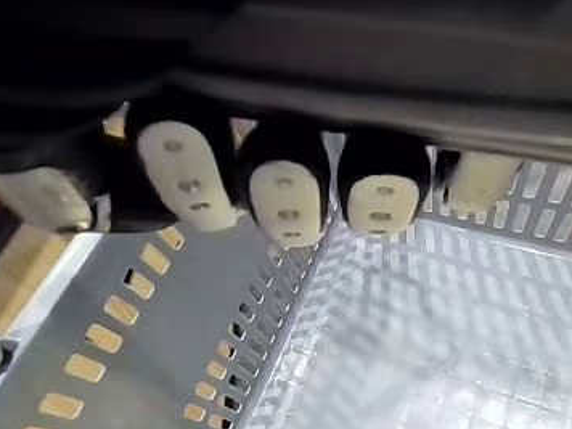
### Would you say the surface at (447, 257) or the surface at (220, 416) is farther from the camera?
It's the surface at (447, 257).

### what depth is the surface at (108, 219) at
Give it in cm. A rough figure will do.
Somewhere near 10 cm.

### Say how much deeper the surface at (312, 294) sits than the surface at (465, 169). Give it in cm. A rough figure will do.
The surface at (312, 294) is 27 cm farther back.

